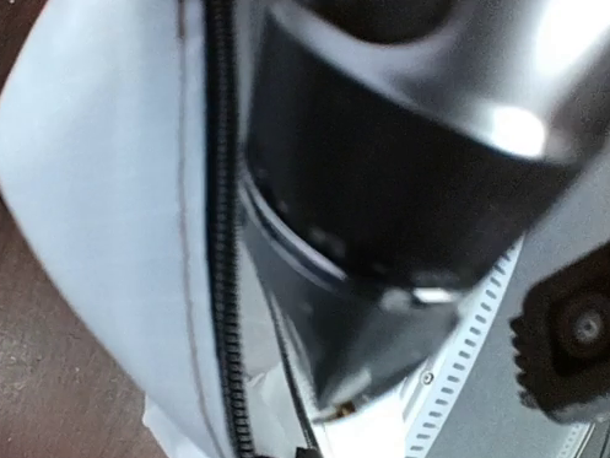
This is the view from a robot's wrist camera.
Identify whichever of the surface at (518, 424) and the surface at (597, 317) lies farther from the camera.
surface at (518, 424)
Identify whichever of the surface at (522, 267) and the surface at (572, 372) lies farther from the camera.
surface at (522, 267)
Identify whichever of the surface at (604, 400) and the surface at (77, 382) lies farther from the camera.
surface at (77, 382)
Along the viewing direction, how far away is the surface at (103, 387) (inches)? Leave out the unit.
7.7
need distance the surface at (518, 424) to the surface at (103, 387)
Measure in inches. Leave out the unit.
16.4
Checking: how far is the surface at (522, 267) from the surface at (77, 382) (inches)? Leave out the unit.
13.9
